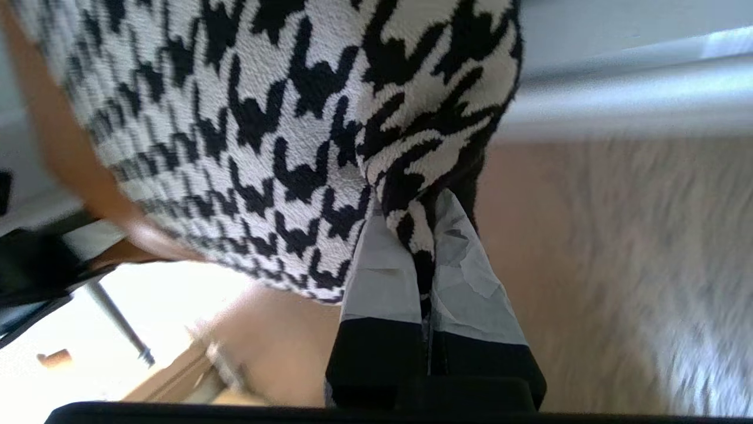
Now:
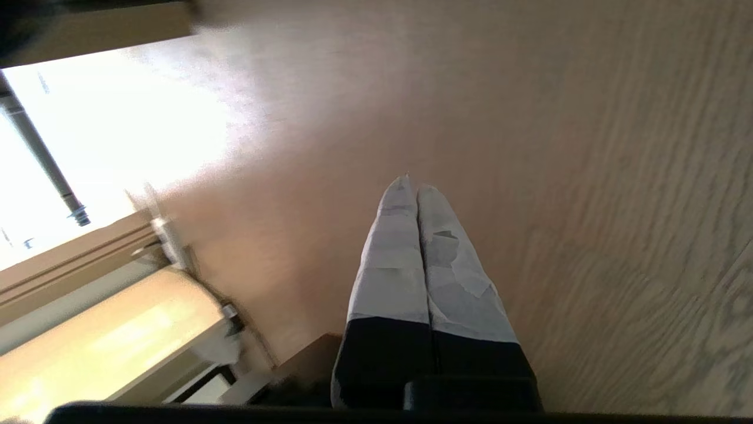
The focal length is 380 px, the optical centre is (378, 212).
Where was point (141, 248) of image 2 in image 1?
[203, 375]
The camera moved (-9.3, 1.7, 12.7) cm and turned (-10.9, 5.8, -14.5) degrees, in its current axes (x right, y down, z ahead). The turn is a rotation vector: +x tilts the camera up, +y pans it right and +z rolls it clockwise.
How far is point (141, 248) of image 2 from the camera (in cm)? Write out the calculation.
Match in image 1: (203, 375)
Lens distortion: small
Corrected for the turn = (203, 375) rotated by (10.9, -5.8, 14.5) degrees = (137, 249)
Parallax in x = 137 - 141 = -4 px, too small to triangulate
Depth ≈ 137.1 cm
